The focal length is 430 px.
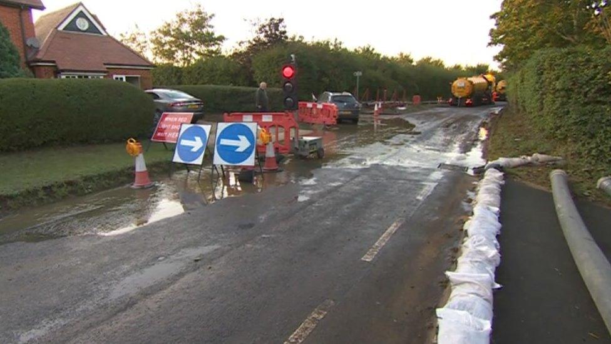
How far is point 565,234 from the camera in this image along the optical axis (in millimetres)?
5176

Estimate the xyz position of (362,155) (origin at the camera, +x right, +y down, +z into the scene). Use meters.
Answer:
(1.62, -0.48, 12.35)

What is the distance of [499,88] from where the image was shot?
52656mm

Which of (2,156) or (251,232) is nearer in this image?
(251,232)

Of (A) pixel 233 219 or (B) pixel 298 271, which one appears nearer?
(B) pixel 298 271

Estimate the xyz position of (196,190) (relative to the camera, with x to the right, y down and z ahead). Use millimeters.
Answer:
(-2084, 360, 8297)

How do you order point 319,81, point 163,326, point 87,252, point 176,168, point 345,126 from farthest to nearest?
point 319,81
point 345,126
point 176,168
point 87,252
point 163,326

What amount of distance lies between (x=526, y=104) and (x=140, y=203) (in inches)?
634

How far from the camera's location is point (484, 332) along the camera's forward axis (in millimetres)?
2889

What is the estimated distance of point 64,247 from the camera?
5.28 m

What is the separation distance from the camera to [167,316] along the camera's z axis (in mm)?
3629

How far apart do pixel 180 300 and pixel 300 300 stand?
1089mm

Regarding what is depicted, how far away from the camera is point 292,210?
6.81 m

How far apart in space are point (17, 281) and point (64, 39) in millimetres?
23657

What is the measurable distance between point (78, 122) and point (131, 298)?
9068 millimetres

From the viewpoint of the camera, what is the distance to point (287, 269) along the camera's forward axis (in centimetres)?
459

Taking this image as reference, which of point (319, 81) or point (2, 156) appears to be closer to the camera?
point (2, 156)

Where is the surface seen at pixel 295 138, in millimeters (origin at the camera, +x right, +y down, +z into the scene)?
(-267, -913, 11898)

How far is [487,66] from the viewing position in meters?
76.4

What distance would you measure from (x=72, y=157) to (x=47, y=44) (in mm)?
15791

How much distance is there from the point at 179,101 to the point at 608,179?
46.6ft

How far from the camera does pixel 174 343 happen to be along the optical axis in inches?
127

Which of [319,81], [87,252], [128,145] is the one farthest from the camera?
[319,81]
